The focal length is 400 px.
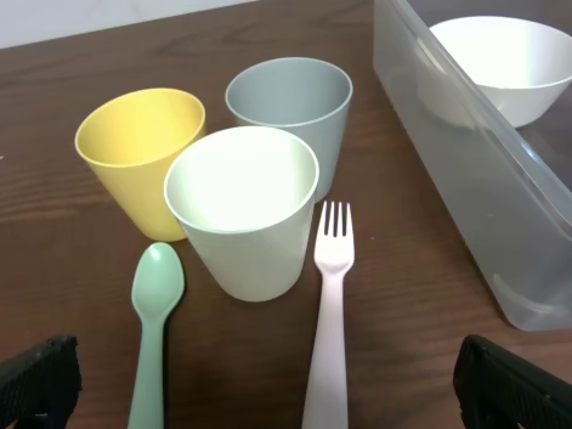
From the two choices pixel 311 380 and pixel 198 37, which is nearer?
pixel 311 380

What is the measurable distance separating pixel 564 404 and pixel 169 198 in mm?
166

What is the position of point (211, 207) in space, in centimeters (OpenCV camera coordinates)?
(-4.5, -0.4, 23.5)

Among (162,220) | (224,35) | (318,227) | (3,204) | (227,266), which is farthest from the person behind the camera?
(224,35)

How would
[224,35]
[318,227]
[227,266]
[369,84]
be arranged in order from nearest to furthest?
[227,266] < [318,227] < [369,84] < [224,35]

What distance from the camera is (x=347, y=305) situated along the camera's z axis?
0.239 metres

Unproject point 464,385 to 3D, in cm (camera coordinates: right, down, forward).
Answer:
(4.0, 3.9, 9.0)

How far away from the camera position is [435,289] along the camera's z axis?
0.795 feet

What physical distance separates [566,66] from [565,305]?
21.6cm

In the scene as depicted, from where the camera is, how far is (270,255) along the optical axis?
0.641ft

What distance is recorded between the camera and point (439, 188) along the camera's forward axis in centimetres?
28.5

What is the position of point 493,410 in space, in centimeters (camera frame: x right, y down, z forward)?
(4.1, 3.8, 7.9)

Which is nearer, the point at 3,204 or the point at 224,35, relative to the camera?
the point at 3,204

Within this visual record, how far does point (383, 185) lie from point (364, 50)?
0.207m

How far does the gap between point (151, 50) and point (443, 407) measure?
47.4 centimetres

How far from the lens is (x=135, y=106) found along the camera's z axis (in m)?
0.256

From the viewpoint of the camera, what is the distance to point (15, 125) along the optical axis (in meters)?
0.390

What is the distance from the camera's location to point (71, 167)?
339 millimetres

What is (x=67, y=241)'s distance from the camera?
283 millimetres

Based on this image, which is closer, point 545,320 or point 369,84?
point 545,320

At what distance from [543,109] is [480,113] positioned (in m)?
0.151

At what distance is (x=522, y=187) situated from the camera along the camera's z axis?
0.182 metres

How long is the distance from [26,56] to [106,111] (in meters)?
0.366
